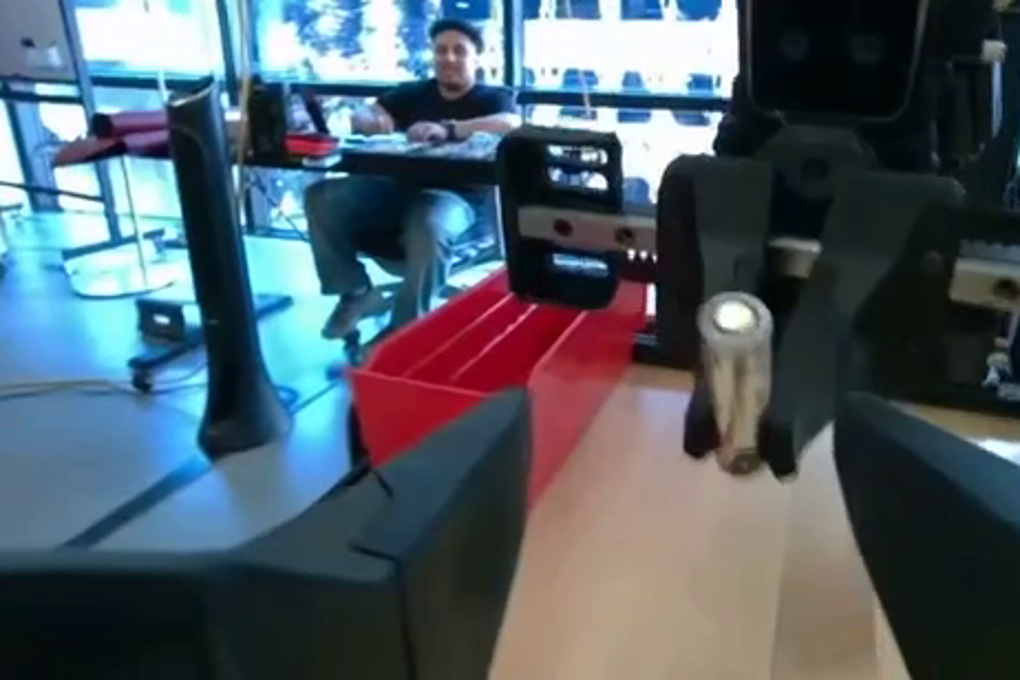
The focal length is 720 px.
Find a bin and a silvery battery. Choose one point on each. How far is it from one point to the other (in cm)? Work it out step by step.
Bin: at (493, 345), depth ≈ 53.3 cm
Silvery battery: at (734, 316), depth ≈ 13.6 cm
Offset across the image ≈ 11.3 cm
Depth offset = 53.3 − 13.6 = 39.7 cm
Straight-line distance = √(offset across the image² + depth offset²) = √(11.3² + 39.7²) = 41.3 cm
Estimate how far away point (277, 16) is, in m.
3.594
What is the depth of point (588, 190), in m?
0.213
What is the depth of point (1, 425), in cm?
233.0
